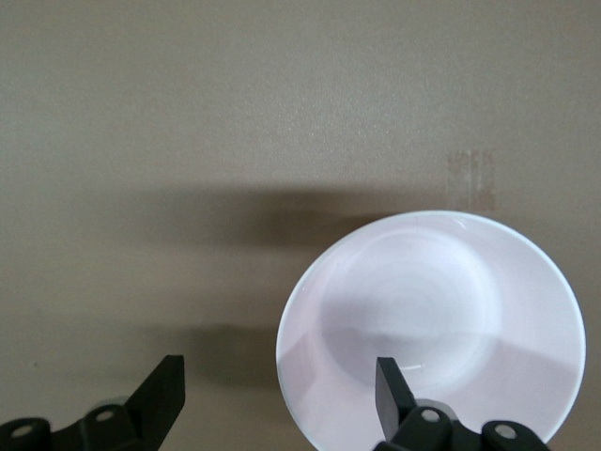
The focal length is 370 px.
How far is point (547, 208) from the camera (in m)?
0.174
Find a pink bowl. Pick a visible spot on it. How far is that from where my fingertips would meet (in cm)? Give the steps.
Where the fingertips would meet: at (280, 367), depth ≈ 16.4 cm
Pink bowl: at (426, 320), depth ≈ 18.5 cm
Forward = object depth − fingertip depth = 18.5 − 16.4 = 2.1 cm
Right of the fingertips ≈ 7.3 cm
Down from the fingertips ≈ -1.6 cm
Total distance = √(forward² + right² + down²) = √(2.1² + 7.3² + (-1.6)²) = 7.8 cm
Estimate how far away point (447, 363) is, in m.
0.189
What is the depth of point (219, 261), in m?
0.187
